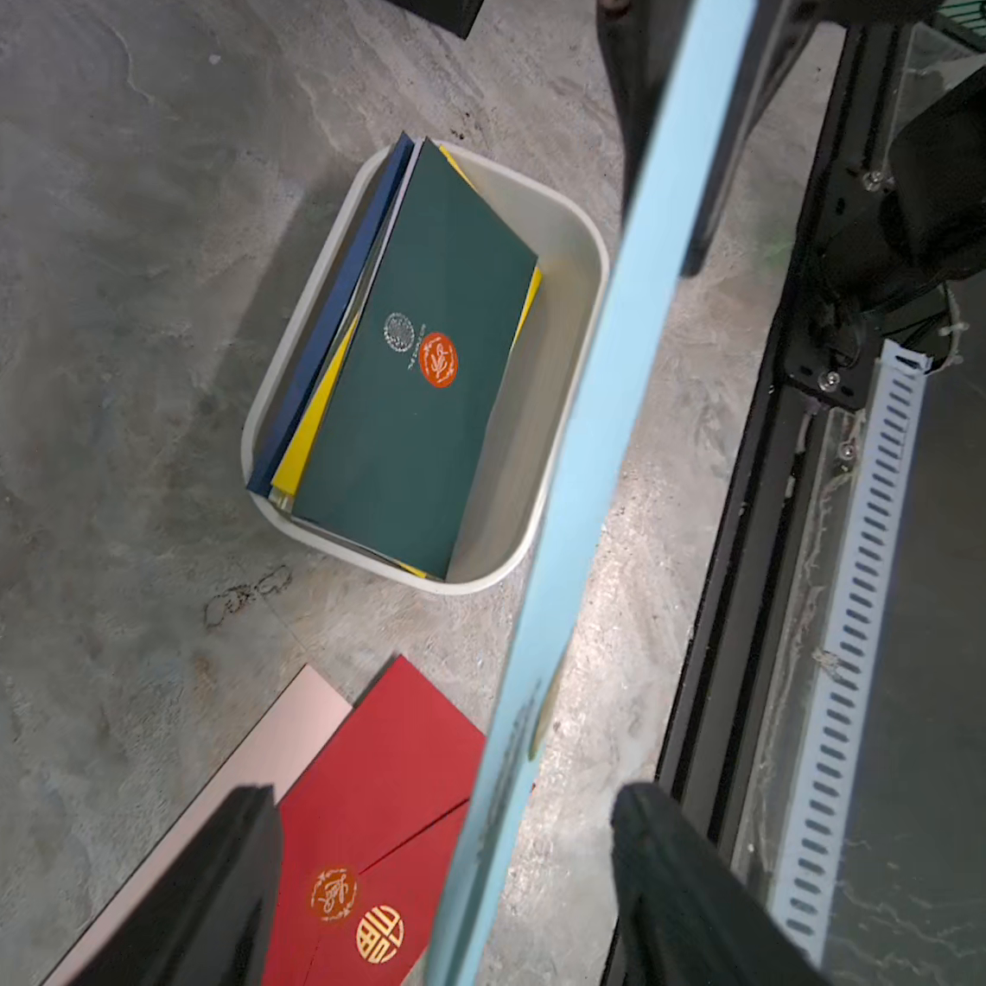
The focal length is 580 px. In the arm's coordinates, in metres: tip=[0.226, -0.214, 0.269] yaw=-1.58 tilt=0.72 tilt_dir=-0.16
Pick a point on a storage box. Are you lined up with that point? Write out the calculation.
Storage box: pixel (551, 224)
Spot straight below the gripper: (445, 805)
Offset right in the picture ~ 0.097 m
Offset up in the picture ~ 0.264 m
Picture right, in the arm's axes = (cos(yaw), sin(yaw)) = (cos(-1.58), sin(-1.58)) = (-0.009, -1.000)
Picture up, in the arm's axes = (-sin(yaw), cos(yaw)) = (1.000, -0.009)
Move = offset right * picture right + offset up * picture up = 0.097 * (-0.009, -1.000) + 0.264 * (1.000, -0.009) = (0.263, -0.099) m
Target = tip + move = (0.226, -0.214) + (0.263, -0.099) = (0.489, -0.313) m
Distance to move = sqrt(0.263**2 + (-0.099)**2) = 0.281 m
Lined up (within 0.02 m)? 0.281 >= 0.02, so no
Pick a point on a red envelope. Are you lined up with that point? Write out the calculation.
Red envelope: pixel (372, 811)
Spot straight below the gripper: (445, 805)
Offset right in the picture ~ -0.008 m
Offset up in the picture ~ -0.068 m
Picture right, in the arm's axes = (cos(yaw), sin(yaw)) = (cos(-1.58), sin(-1.58)) = (-0.009, -1.000)
Picture up, in the arm's axes = (-sin(yaw), cos(yaw)) = (1.000, -0.009)
Move = offset right * picture right + offset up * picture up = -0.008 * (-0.009, -1.000) + (-0.068) * (1.000, -0.009) = (-0.068, 0.009) m
Target = tip + move = (0.226, -0.214) + (-0.068, 0.009) = (0.158, -0.205) m
Distance to move = sqrt((-0.068)**2 + 0.009**2) = 0.069 m
Lined up (within 0.02 m)? 0.069 >= 0.02, so no
